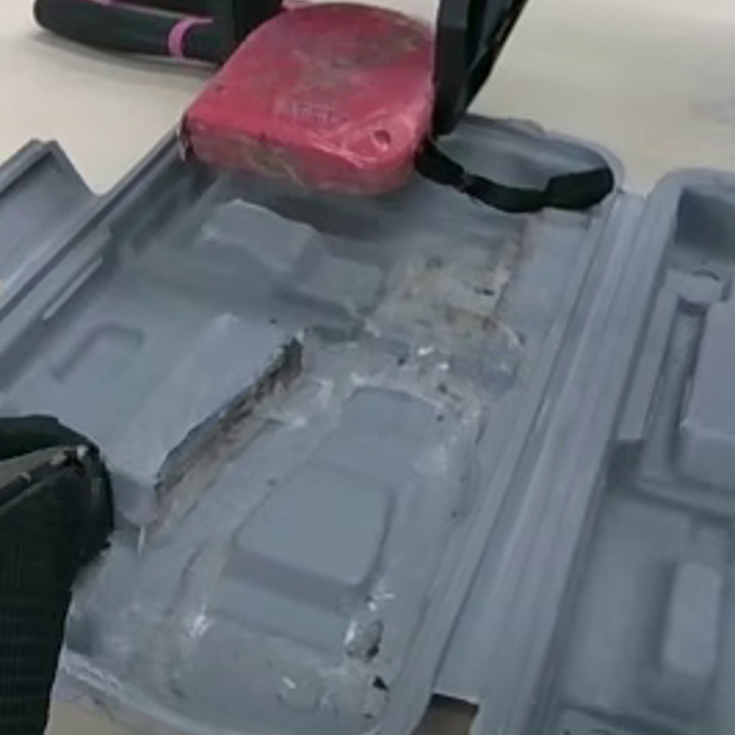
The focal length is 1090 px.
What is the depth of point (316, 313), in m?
0.260
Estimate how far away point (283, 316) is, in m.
0.259
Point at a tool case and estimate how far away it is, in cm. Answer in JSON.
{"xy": [507, 487], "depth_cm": 21.7}
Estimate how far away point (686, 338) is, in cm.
25.1
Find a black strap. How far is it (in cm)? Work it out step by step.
Location: (581, 189)
Edge pixels: (419, 171), (608, 195)
Apparent size = sqrt((608 - 419)**2 + (195 - 171)**2) = 191 px
True size ~ 5.0 cm
Depth = focal length * true size / apparent size = 1090 * 5.0 / 191 = 28.5 cm
